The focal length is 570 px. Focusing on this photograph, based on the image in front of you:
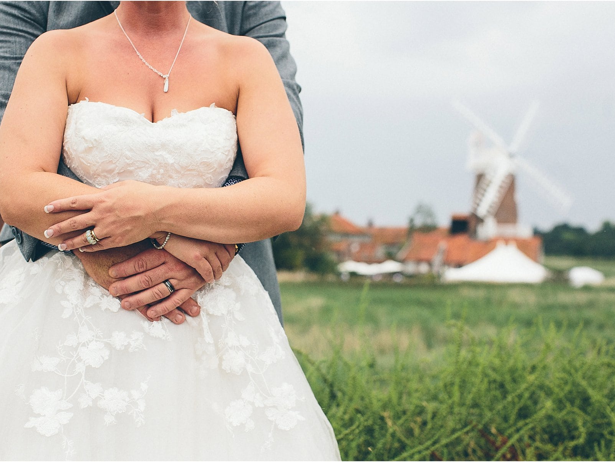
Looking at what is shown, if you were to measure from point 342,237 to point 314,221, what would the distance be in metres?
5.10

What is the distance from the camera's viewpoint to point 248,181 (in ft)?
5.18

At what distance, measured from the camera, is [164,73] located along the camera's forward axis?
69.2 inches

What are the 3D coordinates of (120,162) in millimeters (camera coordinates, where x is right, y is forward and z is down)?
(-535, 1613, -197)

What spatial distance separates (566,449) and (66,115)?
2967 millimetres

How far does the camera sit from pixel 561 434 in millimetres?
3252

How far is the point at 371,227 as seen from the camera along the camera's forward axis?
4267cm

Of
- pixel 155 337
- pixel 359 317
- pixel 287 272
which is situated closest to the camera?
pixel 155 337

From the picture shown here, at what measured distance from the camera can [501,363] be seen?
3.43m

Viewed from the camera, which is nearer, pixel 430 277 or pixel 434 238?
pixel 430 277

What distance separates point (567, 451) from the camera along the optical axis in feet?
10.0

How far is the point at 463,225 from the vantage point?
4362cm

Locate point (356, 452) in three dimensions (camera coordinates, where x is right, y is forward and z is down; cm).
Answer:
(25, 290, 113)

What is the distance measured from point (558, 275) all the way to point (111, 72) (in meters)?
42.3

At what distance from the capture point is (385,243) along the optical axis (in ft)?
139

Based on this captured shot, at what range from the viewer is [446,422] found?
3.04 m

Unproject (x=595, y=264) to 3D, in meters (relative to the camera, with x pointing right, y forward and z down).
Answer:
(20.45, 40.70, 2.35)

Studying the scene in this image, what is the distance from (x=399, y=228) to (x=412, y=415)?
40233 mm

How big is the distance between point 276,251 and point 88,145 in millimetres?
29977

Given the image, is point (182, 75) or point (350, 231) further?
point (350, 231)

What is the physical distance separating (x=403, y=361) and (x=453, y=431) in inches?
20.2

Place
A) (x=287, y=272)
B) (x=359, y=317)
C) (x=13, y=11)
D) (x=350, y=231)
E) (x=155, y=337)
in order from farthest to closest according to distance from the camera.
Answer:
1. (x=350, y=231)
2. (x=287, y=272)
3. (x=359, y=317)
4. (x=13, y=11)
5. (x=155, y=337)
